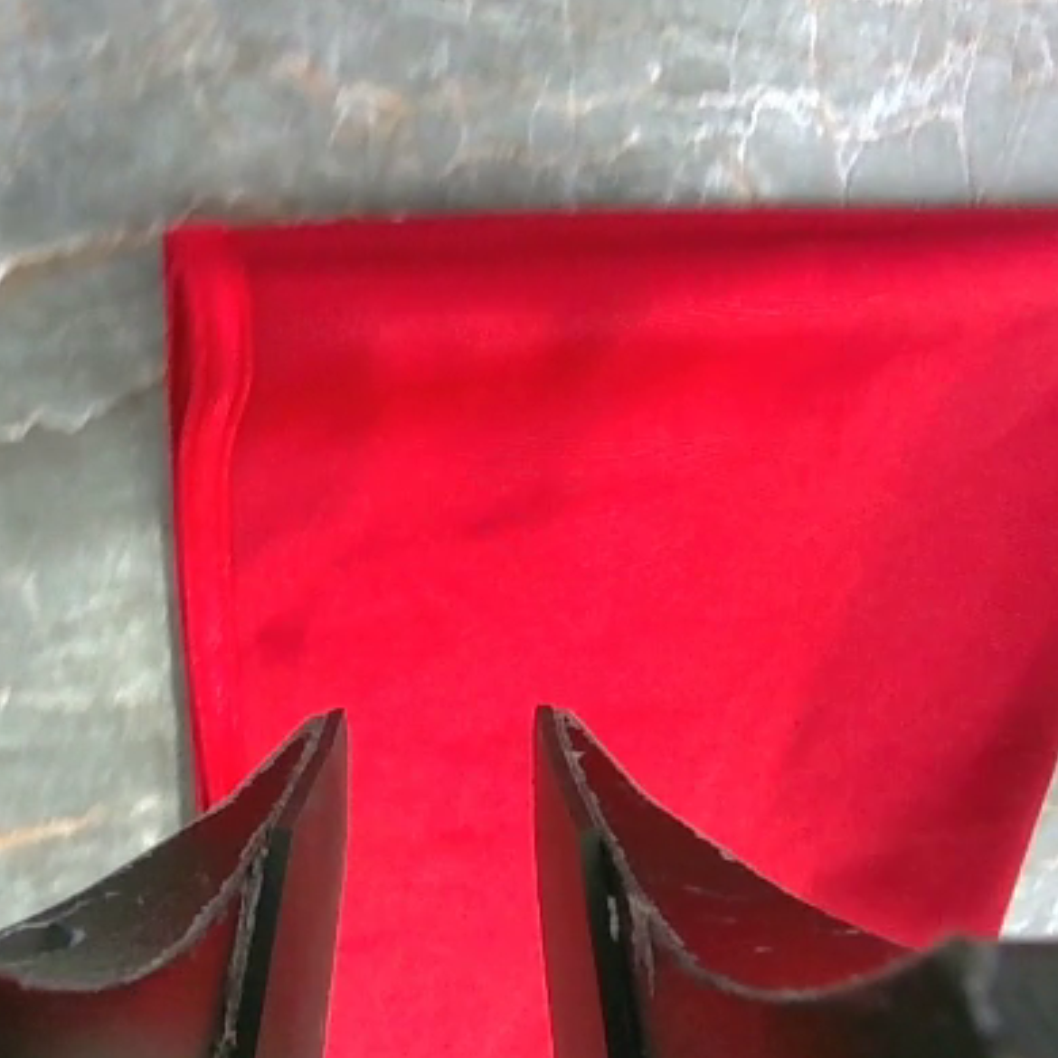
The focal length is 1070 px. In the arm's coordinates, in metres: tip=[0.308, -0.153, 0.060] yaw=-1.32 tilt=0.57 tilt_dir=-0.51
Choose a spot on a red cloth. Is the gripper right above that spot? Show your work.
Red cloth: pixel (769, 492)
Where the gripper would land: (325, 589)
Gap right in the image ≈ 0.097 m
Gap up in the image ≈ 0.003 m
Image right, in the arm's axes = (cos(yaw), sin(yaw)) = (cos(-1.32), sin(-1.32)) = (0.248, -0.969)
Image up, in the arm's axes = (-sin(yaw), cos(yaw)) = (0.969, 0.248)
Move = gap right · image right + gap up · image up = 0.097 · (0.248, -0.969) + 0.003 · (0.969, 0.248) = (0.027, -0.093) m
Goal = tip + move = (0.308, -0.153) + (0.027, -0.093) = (0.335, -0.246) m
Distance to move = √(0.027² + (-0.093)²) = 0.097 m
Lined up (within 0.02 m)? 0.097 ≥ 0.02, so no
